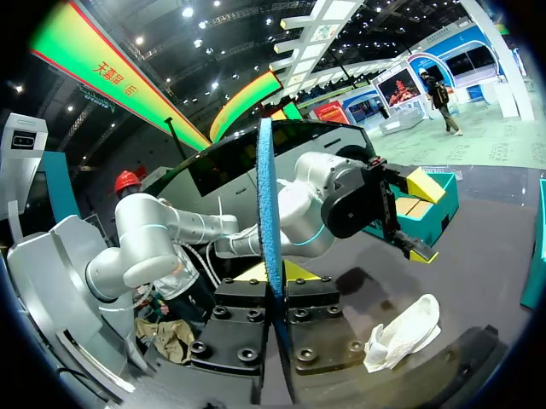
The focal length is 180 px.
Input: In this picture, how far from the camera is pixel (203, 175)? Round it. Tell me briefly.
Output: Pixel (203, 175) is at a depth of 99 inches.
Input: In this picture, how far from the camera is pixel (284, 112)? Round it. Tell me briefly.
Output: Pixel (284, 112) is at a depth of 260 inches.
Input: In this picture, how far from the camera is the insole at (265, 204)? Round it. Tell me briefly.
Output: The insole at (265, 204) is at a depth of 4 inches.
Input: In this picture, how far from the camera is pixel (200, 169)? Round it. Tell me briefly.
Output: Pixel (200, 169) is at a depth of 99 inches.
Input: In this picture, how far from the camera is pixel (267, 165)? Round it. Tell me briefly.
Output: Pixel (267, 165) is at a depth of 4 inches.
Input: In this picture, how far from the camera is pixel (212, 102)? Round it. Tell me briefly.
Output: Pixel (212, 102) is at a depth of 255 inches.
